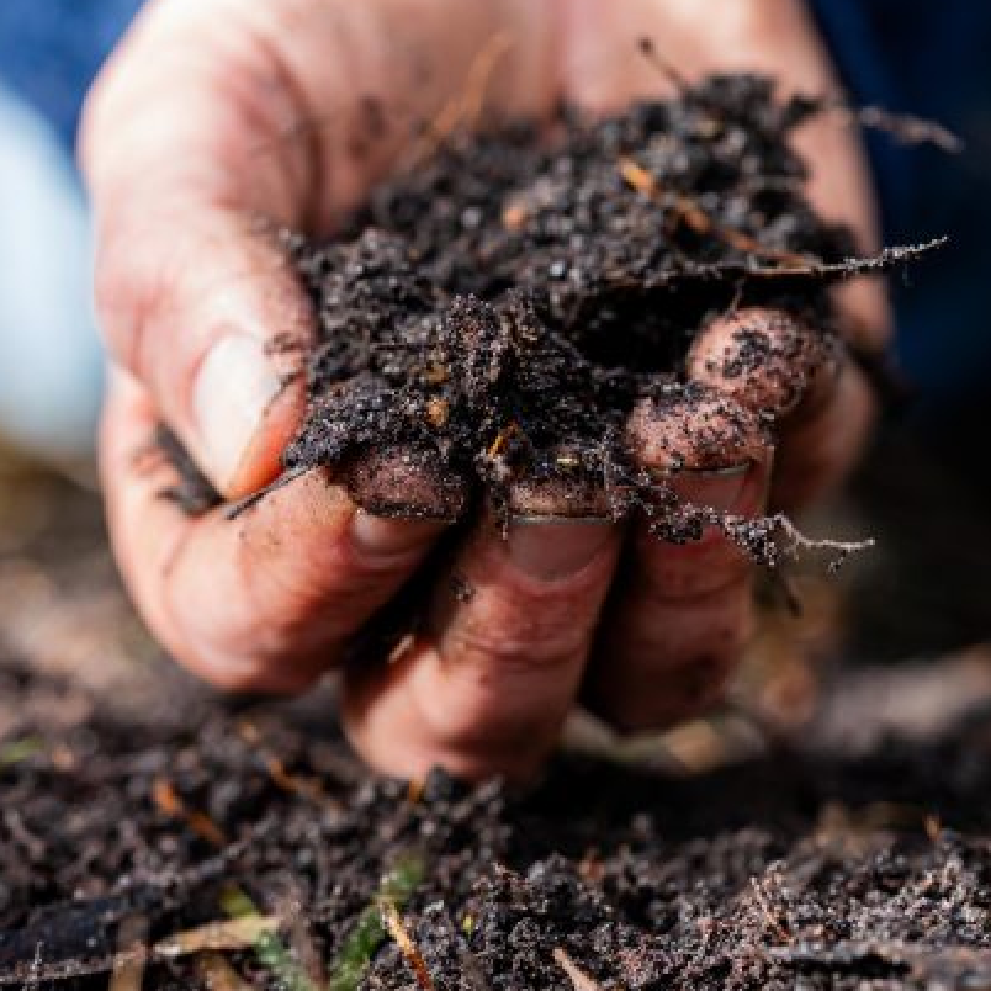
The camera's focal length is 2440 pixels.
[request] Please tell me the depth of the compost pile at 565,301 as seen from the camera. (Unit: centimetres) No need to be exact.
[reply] The compost pile at 565,301 is at a depth of 25 cm.
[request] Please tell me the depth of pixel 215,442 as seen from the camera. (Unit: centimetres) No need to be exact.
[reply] Pixel 215,442 is at a depth of 25 cm.
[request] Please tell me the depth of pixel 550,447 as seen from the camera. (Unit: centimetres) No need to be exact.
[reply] Pixel 550,447 is at a depth of 24 cm.
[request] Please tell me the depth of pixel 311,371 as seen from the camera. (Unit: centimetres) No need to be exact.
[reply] Pixel 311,371 is at a depth of 25 cm.
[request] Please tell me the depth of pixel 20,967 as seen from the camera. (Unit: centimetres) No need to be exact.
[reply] Pixel 20,967 is at a depth of 24 cm.
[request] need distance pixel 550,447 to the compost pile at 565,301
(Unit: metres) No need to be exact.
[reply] The segment joining pixel 550,447 and the compost pile at 565,301 has a length of 0.02 m.
